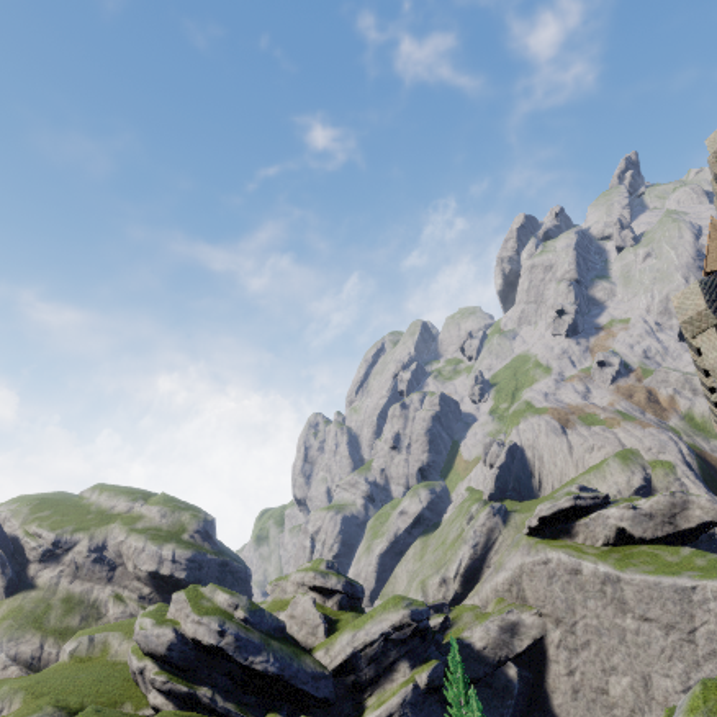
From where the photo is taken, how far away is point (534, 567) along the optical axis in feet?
196

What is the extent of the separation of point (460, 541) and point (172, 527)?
40897 mm

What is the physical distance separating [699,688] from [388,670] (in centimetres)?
3625

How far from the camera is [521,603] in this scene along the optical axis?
60.7 m

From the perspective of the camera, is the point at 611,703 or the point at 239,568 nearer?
the point at 611,703

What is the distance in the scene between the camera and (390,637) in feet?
168

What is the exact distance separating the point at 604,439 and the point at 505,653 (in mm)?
39774

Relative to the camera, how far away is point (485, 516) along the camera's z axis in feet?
251

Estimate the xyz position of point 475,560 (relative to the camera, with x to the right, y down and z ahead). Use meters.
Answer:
(14.82, 26.65, 72.31)

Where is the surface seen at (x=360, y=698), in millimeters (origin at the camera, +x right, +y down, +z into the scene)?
(-205, 31493, 50139)

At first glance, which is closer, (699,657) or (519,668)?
(699,657)

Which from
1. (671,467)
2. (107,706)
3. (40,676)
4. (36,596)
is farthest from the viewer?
(671,467)

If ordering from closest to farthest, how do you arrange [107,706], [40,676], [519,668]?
[107,706]
[40,676]
[519,668]

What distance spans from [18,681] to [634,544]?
6330 centimetres

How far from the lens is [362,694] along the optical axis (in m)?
50.1

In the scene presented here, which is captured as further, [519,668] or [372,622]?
[519,668]

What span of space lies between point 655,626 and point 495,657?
1559 cm

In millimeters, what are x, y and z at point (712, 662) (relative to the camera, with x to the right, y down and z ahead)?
(28165, 24478, 46547)

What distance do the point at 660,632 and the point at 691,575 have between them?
18.6 ft

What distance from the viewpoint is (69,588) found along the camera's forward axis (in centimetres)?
6657

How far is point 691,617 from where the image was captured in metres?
48.1

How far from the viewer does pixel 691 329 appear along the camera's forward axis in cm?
2147

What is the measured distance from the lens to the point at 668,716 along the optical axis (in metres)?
43.9
